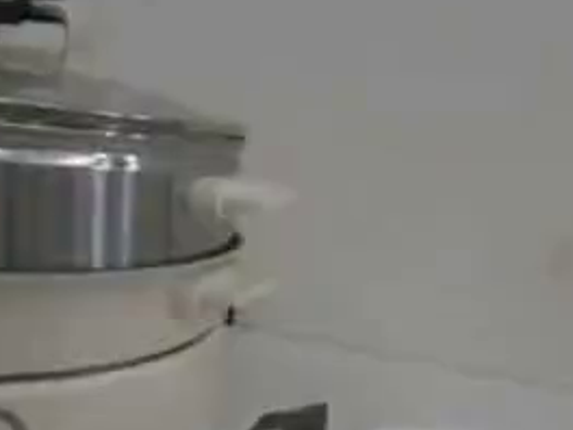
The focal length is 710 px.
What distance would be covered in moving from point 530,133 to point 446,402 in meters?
0.276

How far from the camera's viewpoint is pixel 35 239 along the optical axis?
397 mm

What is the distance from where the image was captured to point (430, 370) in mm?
722

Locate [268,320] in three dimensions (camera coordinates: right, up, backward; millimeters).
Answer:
(-17, -118, -814)

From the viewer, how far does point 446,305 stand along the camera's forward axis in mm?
734

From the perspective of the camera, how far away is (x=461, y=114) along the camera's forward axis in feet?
2.302

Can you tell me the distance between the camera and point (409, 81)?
718 mm

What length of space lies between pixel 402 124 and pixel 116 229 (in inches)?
15.21

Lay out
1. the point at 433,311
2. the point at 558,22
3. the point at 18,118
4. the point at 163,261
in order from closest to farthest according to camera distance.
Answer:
the point at 18,118 → the point at 163,261 → the point at 558,22 → the point at 433,311

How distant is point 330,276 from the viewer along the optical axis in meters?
0.780

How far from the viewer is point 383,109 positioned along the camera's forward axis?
2.401 ft

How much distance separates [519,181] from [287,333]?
1.012 feet

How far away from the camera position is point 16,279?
396mm

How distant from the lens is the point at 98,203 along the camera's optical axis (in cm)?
41.1

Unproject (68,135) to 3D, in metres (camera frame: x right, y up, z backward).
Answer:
(-0.110, 0.041, -0.403)

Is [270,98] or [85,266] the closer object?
[85,266]

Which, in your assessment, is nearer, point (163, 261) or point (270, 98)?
point (163, 261)

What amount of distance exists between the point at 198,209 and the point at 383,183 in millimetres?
326

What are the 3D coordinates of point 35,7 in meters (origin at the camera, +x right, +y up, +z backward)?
(-0.151, 0.128, -0.487)

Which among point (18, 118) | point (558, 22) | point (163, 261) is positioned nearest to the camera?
point (18, 118)

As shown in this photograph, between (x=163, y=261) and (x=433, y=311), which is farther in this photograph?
(x=433, y=311)

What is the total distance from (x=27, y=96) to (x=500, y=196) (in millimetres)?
451

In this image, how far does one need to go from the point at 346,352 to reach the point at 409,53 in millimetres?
319
